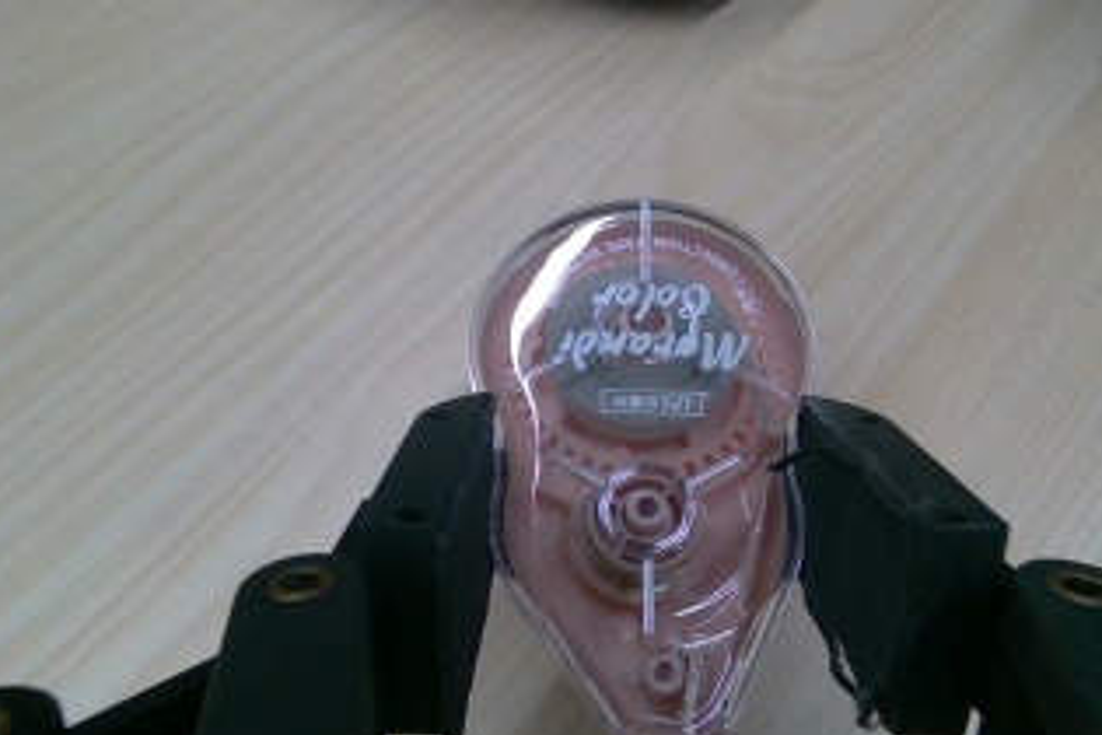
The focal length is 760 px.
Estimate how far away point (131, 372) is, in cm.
16.5
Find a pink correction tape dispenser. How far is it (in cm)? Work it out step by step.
Pixel: (638, 330)
Edges: (498, 519), (795, 519)
Apparent span = 795 - 498 = 297 px
Real span ~ 3.5 cm
Depth = focal length * real span / apparent span = 760 * 3.5 / 297 = 9.0 cm
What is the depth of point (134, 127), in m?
0.205
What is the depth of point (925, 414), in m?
0.158
